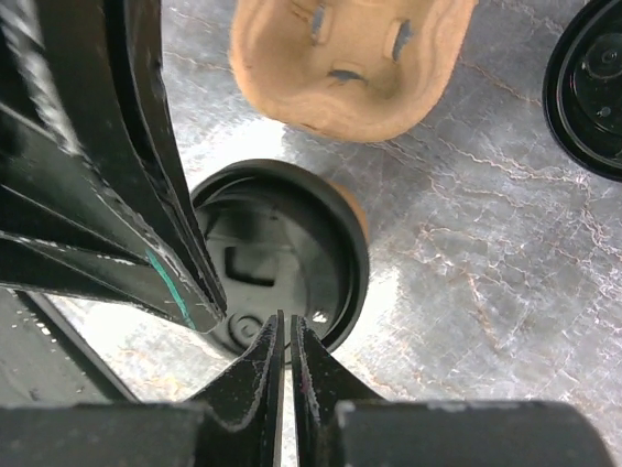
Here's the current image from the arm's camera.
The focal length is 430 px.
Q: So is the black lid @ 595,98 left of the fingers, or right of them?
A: Should be right.
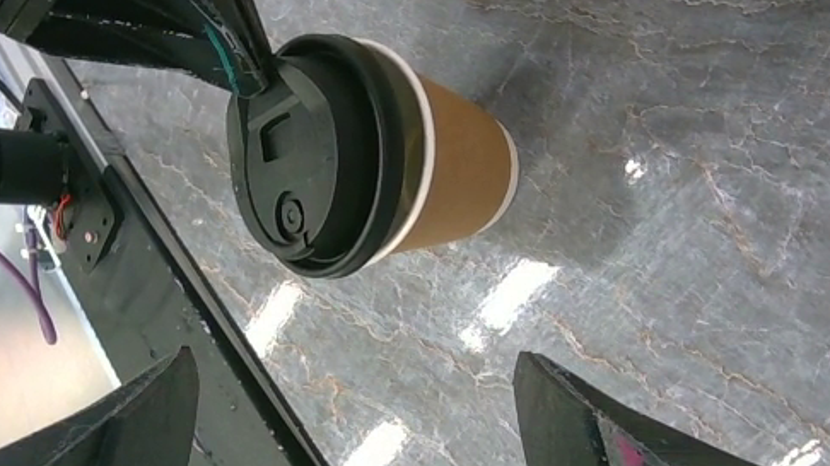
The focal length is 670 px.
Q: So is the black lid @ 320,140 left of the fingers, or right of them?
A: Should be left.
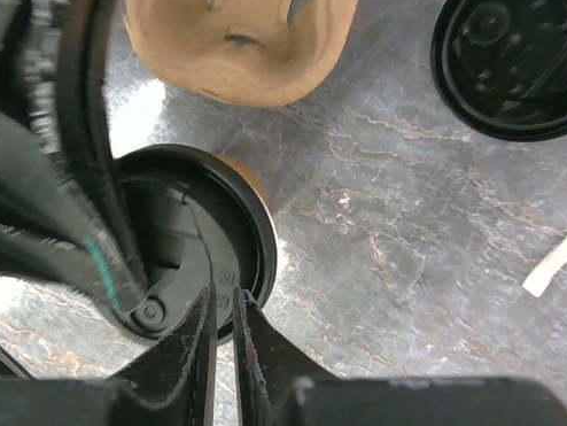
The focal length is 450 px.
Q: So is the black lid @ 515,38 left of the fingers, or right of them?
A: Should be right.
